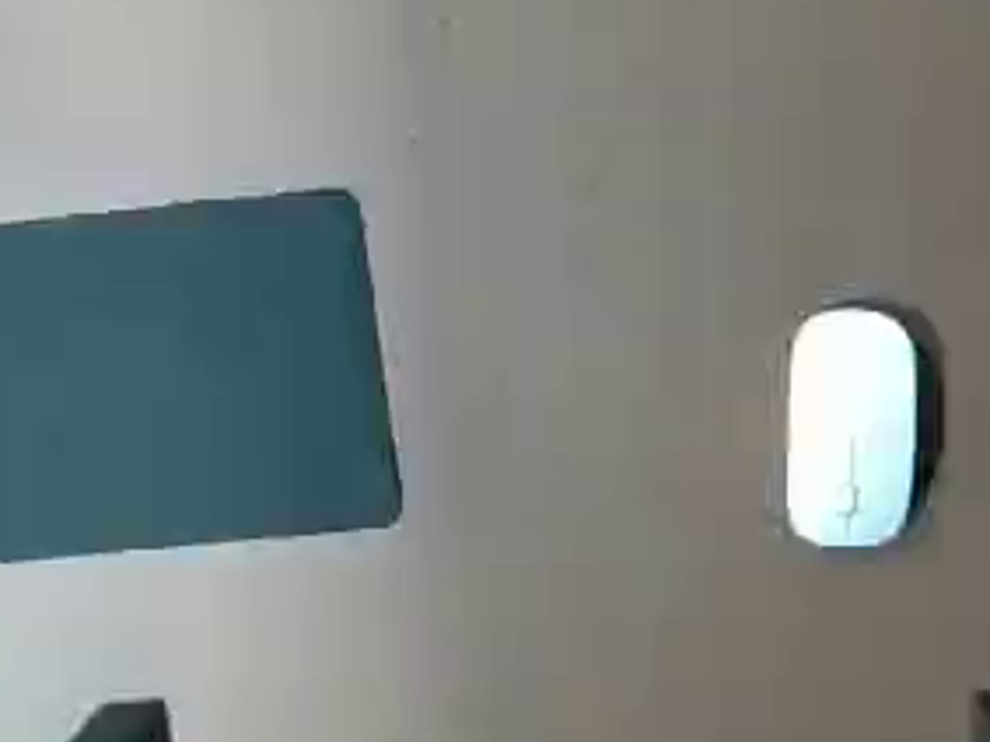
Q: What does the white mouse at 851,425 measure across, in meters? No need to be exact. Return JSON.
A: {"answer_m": 0.06}
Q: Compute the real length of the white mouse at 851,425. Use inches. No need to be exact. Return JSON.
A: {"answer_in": 4}
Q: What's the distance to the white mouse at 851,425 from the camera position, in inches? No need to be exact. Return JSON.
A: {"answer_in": 24}
